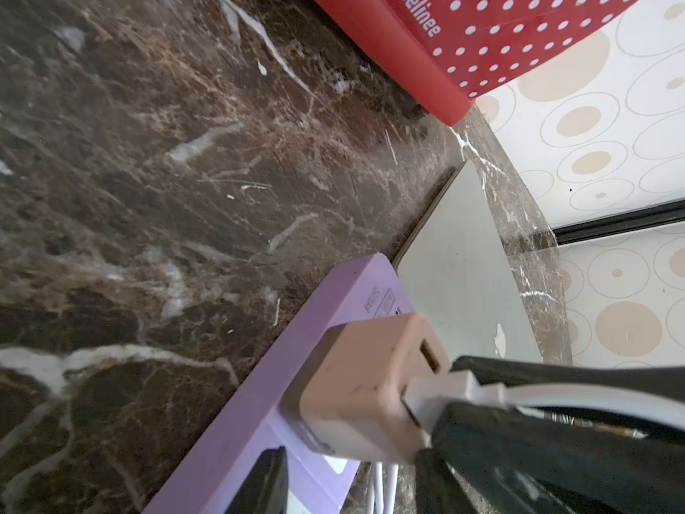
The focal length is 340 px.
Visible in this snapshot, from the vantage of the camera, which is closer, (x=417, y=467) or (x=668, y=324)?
(x=417, y=467)

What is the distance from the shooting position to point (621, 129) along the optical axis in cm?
53.9

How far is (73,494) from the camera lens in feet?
0.316

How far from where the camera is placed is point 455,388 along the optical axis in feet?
0.273

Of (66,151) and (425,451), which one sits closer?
(425,451)

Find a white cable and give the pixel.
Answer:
[441, 391]

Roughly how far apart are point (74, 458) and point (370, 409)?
0.088 meters

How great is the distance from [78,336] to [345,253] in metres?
0.133

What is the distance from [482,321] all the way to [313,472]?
0.799ft

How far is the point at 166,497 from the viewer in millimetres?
104

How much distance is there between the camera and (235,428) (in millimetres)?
116

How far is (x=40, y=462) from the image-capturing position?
0.305ft

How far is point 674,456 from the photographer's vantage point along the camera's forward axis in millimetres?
61

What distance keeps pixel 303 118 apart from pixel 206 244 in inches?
3.82

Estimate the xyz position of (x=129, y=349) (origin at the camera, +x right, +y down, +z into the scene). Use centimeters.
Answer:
(-7.1, 2.9, 11.4)

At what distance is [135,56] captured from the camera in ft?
0.444

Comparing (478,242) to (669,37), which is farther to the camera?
(669,37)

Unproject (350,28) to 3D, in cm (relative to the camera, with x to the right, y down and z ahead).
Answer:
(0.5, -13.2, 21.6)

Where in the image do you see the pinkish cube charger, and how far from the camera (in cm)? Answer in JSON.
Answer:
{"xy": [366, 386], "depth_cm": 9.3}
